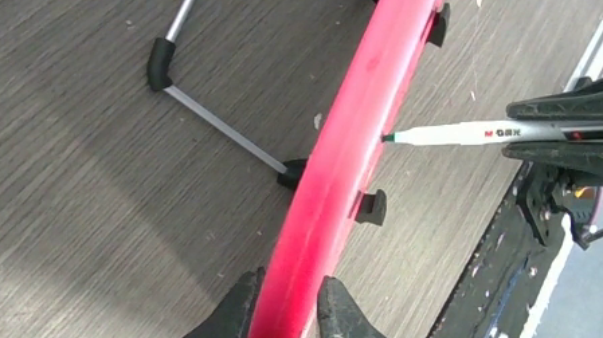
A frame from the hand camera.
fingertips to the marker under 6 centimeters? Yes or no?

No.

